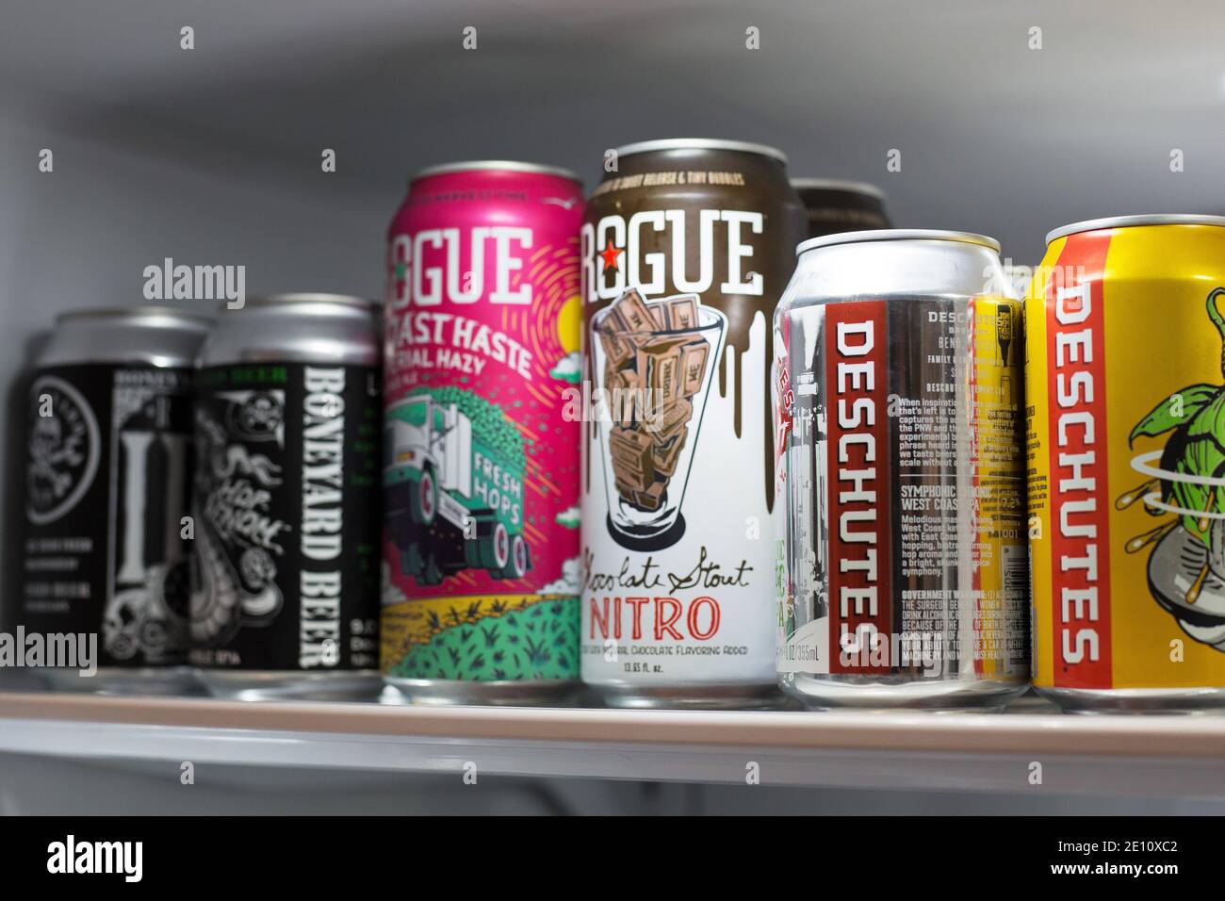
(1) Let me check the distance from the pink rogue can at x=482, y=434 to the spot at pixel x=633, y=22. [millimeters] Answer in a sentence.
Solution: distance from the pink rogue can at x=482, y=434 to the spot at pixel x=633, y=22 is roughly 137 millimeters
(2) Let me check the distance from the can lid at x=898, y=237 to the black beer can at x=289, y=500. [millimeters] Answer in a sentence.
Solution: distance from the can lid at x=898, y=237 to the black beer can at x=289, y=500 is roughly 220 millimeters
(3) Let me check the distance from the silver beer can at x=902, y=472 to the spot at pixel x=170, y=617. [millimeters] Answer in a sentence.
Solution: distance from the silver beer can at x=902, y=472 to the spot at pixel x=170, y=617 is roughly 285 millimeters
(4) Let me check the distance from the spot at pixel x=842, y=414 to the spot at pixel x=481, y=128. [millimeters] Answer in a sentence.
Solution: distance from the spot at pixel x=842, y=414 to the spot at pixel x=481, y=128 is roughly 259 millimeters
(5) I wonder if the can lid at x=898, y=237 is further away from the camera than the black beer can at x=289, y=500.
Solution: Nope.
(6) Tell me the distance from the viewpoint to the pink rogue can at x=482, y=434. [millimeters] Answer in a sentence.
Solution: The camera sees the pink rogue can at x=482, y=434 at a depth of 623 millimeters.
